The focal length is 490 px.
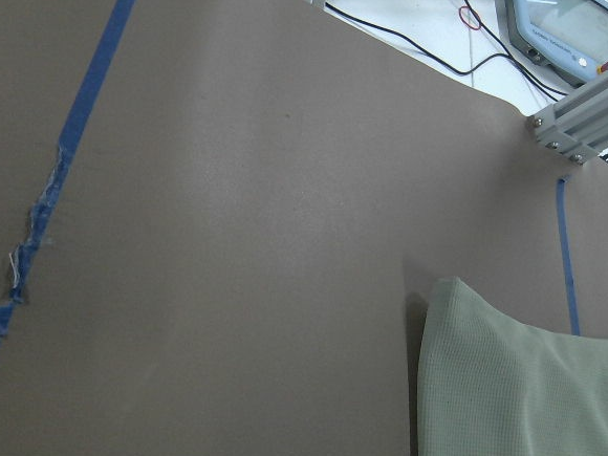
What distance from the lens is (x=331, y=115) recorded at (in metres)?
0.359

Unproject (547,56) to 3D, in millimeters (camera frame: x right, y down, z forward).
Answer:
(355, -251, 720)

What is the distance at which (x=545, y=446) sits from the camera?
33.8cm

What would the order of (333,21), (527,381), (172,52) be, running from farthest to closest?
(333,21) > (527,381) > (172,52)

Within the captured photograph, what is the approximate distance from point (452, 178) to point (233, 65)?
193 millimetres

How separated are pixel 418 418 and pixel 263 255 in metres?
0.139

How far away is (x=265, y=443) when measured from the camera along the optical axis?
0.820 ft

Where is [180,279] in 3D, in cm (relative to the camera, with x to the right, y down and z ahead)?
(-6.6, 2.8, 26.1)

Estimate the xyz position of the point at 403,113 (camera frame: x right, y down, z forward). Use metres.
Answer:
(0.080, -0.092, 0.398)

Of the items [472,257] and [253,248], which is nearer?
[253,248]

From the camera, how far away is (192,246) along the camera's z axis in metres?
0.271

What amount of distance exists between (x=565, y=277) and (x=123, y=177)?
1.193 ft

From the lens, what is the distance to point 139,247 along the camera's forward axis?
257mm

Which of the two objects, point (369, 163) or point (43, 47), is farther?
point (369, 163)

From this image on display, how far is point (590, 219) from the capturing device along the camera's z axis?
47.0 cm

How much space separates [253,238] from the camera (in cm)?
29.1

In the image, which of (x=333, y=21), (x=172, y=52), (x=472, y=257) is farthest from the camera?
(x=333, y=21)

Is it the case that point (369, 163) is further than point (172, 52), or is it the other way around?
point (369, 163)

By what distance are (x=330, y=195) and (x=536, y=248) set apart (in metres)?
0.200

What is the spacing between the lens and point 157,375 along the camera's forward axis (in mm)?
238

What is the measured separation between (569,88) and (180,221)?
2.342 ft

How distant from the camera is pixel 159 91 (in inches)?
11.74

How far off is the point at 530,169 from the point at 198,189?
0.318 meters
